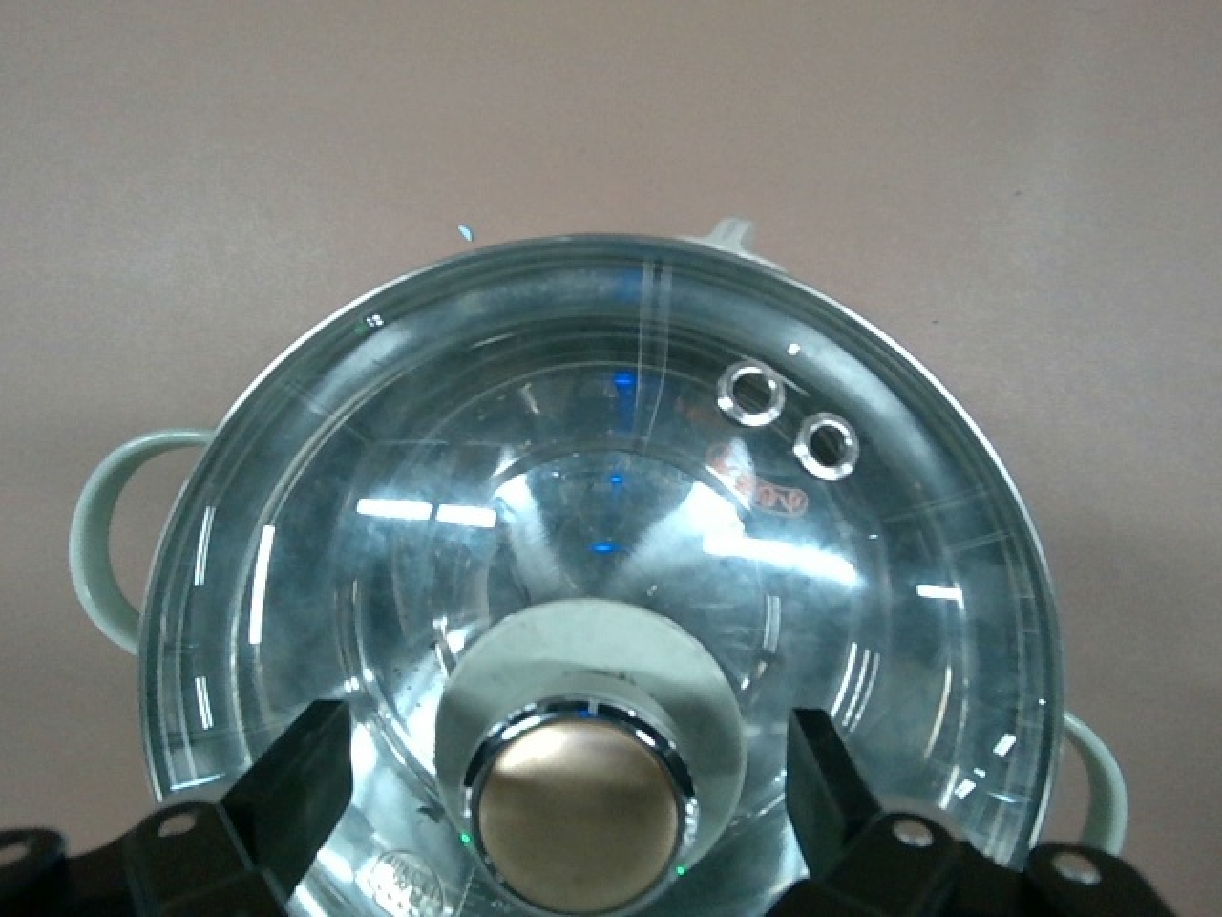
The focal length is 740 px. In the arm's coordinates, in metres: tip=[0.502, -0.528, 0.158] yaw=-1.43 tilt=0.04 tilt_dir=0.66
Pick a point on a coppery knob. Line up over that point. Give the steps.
Coppery knob: pixel (573, 814)
Where the gripper would land: (570, 746)
Gap right in the picture ≈ 0.003 m
Gap up in the picture ≈ 0.002 m
Picture right, in the arm's axes = (cos(yaw), sin(yaw)) = (cos(-1.43), sin(-1.43)) = (0.140, -0.990)
Picture up, in the arm's axes = (-sin(yaw), cos(yaw)) = (0.990, 0.140)
Move = gap right × picture right + gap up × picture up = 0.003 × (0.140, -0.990) + 0.002 × (0.990, 0.140) = (0.002, -0.003) m
Target = tip + move = (0.502, -0.528) + (0.002, -0.003) = (0.504, -0.531) m
Length of the move = √(0.002² + (-0.003)²) = 0.004 m
Lined up to begin with (within 0.02 m)? 0.004 < 0.02, so yes
